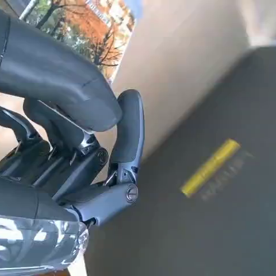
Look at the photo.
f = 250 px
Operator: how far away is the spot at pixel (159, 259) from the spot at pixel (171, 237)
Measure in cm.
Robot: 2.2
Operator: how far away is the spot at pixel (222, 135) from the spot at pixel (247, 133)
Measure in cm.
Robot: 3.0
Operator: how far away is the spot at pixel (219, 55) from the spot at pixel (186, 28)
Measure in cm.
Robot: 7.5
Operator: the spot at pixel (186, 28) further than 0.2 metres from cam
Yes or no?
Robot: yes
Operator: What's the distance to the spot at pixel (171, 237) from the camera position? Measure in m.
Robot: 0.241
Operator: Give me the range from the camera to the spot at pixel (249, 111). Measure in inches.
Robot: 11.4
